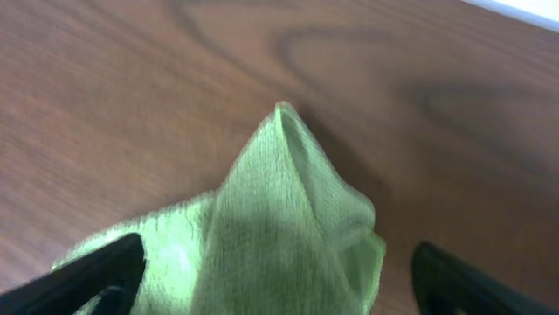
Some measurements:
Q: If the hand keeps moving straight where it points, how far until the fingertips are level with the light green cloth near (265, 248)? Answer in inches.
A: Approximately 2 inches.
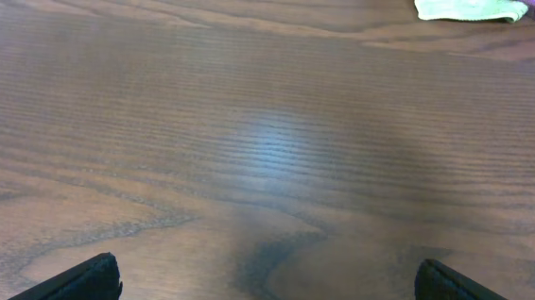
Q: If the hand keeps moving straight where it points, how far until the fingertips are level with the light green cloth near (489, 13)? Answer in inches.
A: Approximately 10 inches.
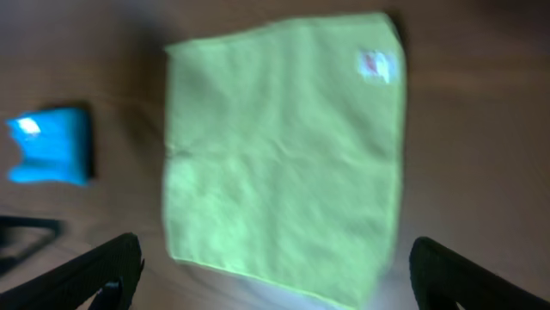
Q: If the hand keeps moving straight where it points, how far until the fingertips are level with the green cloth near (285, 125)? Answer in inches.
A: Approximately 9 inches.
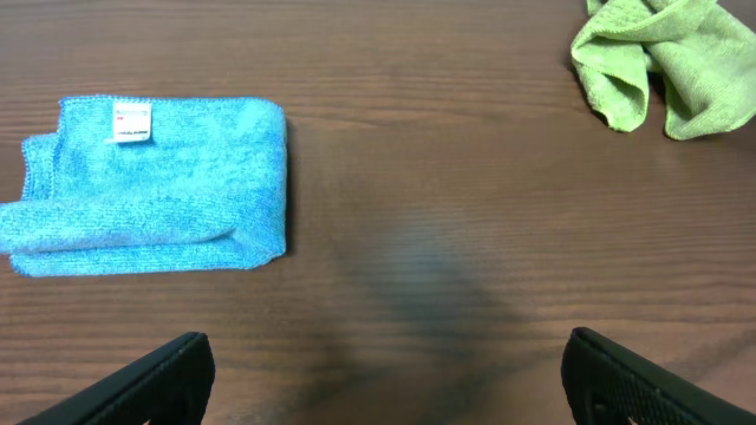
Q: If the hand keeps moving straight where it points, how far until the fingertips are level with the blue cloth near (163, 204)? Answer in inches.
A: Approximately 5 inches.
